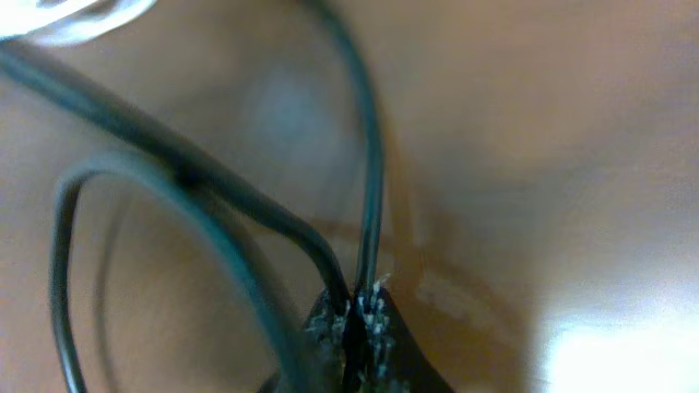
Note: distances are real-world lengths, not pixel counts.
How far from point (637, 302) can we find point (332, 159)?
0.08m

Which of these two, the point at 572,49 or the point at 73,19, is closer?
the point at 572,49

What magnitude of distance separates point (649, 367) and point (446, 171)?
0.06m

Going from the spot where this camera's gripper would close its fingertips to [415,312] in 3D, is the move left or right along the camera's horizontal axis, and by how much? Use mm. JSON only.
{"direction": "right", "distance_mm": 19}

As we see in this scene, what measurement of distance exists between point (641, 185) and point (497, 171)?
0.101ft

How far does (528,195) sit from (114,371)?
0.479ft

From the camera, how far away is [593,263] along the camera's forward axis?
82 millimetres

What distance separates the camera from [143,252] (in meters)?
0.12

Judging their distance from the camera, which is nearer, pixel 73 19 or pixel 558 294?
pixel 558 294

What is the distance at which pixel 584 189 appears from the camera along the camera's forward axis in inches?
3.26

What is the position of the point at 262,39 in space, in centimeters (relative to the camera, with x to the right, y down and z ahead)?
(-2.5, -4.7, 10.6)

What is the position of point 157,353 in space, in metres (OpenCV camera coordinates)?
(-0.063, 0.053, 0.118)

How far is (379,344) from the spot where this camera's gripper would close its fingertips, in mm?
28

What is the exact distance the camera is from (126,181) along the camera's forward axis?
123 millimetres

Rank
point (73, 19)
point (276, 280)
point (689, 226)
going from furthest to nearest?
point (73, 19) → point (276, 280) → point (689, 226)

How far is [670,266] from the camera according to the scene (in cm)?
7.8

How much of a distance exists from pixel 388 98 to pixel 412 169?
2.0cm

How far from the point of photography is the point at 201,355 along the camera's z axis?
0.372 feet

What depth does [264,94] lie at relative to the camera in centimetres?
10.6

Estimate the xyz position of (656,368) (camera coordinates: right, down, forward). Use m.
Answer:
(0.069, 0.039, 0.079)

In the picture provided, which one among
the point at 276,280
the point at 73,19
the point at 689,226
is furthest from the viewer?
the point at 73,19

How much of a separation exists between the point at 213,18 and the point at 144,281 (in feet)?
0.29

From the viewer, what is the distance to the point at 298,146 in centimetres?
10.3

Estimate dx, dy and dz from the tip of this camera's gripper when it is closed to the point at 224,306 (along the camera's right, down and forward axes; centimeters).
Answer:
(-3.8, 0.0, 1.6)

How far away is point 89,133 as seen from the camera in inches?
5.02

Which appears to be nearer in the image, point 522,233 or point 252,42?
point 522,233

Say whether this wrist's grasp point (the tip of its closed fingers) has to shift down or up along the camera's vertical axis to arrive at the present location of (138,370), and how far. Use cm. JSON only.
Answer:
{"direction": "down", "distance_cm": 2.6}
